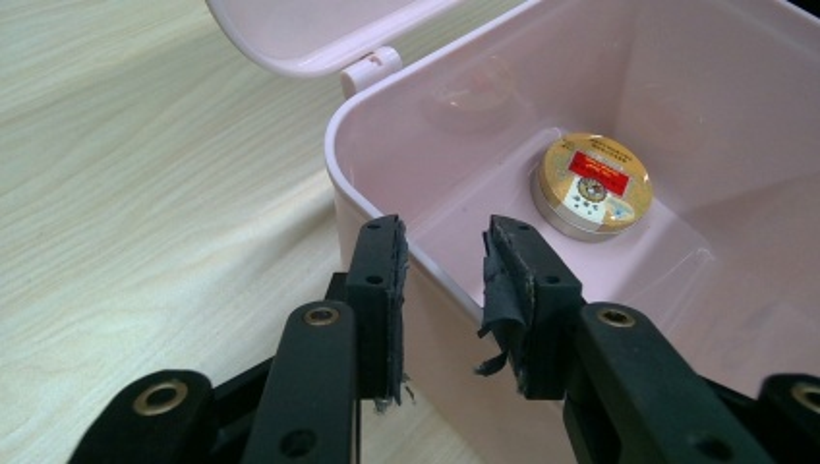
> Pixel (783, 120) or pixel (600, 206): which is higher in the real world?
pixel (783, 120)
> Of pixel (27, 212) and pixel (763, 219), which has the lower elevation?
pixel (27, 212)
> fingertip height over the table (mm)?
120
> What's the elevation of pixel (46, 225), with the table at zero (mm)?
0
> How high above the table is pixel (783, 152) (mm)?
76
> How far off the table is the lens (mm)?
221
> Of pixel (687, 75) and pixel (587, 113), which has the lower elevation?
pixel (587, 113)
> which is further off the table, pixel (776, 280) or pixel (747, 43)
pixel (747, 43)
